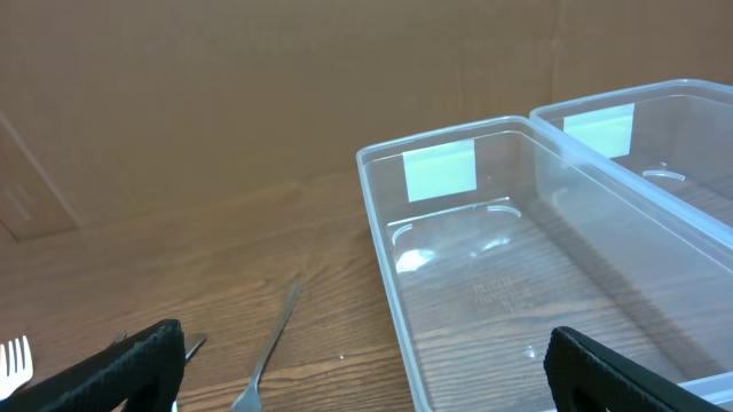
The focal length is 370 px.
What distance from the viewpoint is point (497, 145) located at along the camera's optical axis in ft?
1.34

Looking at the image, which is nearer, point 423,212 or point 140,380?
point 140,380

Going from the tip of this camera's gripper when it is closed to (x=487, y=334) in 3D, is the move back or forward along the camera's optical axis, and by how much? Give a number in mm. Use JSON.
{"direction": "forward", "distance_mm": 192}

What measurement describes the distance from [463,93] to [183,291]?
47.9cm

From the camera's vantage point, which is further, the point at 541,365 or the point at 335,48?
the point at 335,48

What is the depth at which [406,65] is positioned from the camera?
553mm

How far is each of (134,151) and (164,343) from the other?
576 mm

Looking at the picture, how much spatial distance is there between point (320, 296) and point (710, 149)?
0.43 metres

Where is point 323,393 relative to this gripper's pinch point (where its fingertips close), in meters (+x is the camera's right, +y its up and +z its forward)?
(-0.031, -0.102, 0.175)

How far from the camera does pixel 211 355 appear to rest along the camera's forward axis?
321 millimetres

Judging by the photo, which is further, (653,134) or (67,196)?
(67,196)

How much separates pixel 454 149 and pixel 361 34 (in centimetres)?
23.7

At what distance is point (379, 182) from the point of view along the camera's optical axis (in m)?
0.41

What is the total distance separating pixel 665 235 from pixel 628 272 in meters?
0.08

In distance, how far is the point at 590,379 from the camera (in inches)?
3.05

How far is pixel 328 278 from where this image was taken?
0.38 m

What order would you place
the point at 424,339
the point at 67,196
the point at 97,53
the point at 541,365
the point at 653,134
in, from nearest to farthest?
the point at 541,365, the point at 424,339, the point at 653,134, the point at 97,53, the point at 67,196

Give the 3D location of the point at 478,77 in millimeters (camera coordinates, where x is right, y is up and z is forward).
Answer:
(172, 202, 575)

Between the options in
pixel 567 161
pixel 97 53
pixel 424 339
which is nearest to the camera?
pixel 424 339

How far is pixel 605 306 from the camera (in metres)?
0.29

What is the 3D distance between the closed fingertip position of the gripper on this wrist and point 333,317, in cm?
24.8

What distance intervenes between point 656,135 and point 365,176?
1.136 ft

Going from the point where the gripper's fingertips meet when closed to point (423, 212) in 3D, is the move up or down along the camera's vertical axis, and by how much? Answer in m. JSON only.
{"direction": "up", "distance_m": 0.028}

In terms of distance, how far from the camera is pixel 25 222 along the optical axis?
59.3 cm

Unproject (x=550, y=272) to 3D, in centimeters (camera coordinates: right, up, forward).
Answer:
(16.3, -5.9, 33.0)

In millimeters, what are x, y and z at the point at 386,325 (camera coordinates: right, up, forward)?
(16, -100, 314)

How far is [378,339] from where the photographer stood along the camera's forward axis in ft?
0.99
